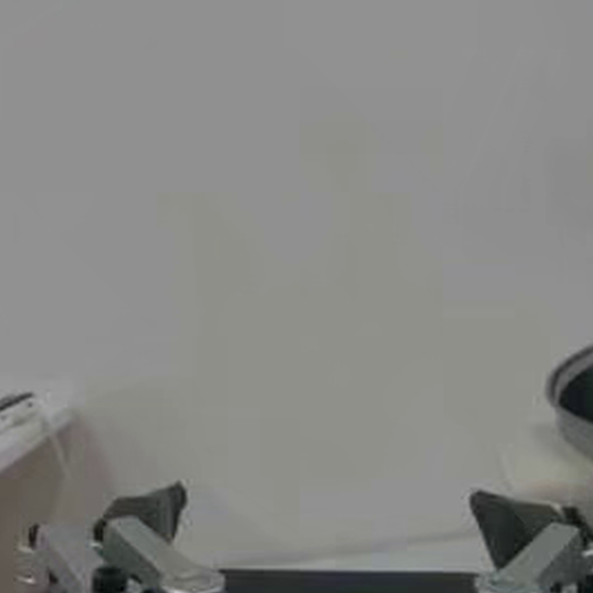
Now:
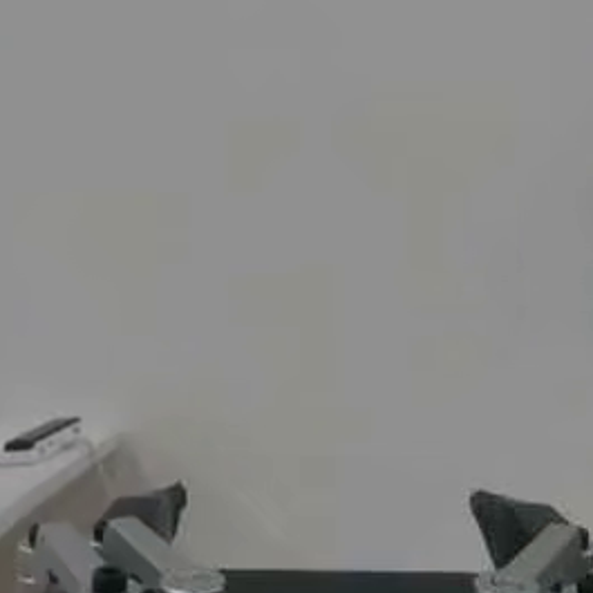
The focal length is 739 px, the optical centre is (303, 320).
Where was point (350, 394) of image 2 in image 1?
[298, 360]
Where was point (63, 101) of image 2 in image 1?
[4, 78]
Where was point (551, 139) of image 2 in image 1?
[484, 104]
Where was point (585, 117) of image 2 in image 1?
[515, 81]
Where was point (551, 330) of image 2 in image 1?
[490, 289]
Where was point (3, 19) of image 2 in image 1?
out of view
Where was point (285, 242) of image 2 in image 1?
[230, 212]
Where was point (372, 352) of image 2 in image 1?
[318, 317]
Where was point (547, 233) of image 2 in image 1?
[482, 196]
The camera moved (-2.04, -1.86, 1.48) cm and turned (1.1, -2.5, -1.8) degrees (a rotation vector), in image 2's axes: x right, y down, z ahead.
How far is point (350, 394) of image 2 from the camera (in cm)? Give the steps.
In image 1: (298, 360)
Lens distortion: small
With the camera's turn undone = (298, 360) rotated by (-1.1, 2.5, 1.8) degrees = (329, 375)
Parallax in x = 329 − 350 = -21 px
Pixels from centre = 329 − 303 = 26 px
Depth = (focal length × move right − pixels from centre × move ahead) ÷ parallax = (739 × (-2.04) − 26 × 1.48) ÷ (-21) = (-1507.56 − 38.48) ÷ (-21) = -1546.04 ÷ (-21) = 73.6 cm
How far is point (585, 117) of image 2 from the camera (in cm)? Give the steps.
In image 1: (515, 81)
Lens distortion: small
With the camera's turn undone = (515, 81) rotated by (-1.1, 2.5, 1.8) degrees = (556, 101)
Parallax in x = 556 − 585 = -29 px
Pixels from centre = 556 − 303 = 253 px
Depth = (focal length × move right − pixels from centre × move ahead) ÷ parallax = (739 × (-2.04) − 253 × 1.48) ÷ (-29) = (-1507.56 − 374.44) ÷ (-29) = -1882 ÷ (-29) = 64.9 cm
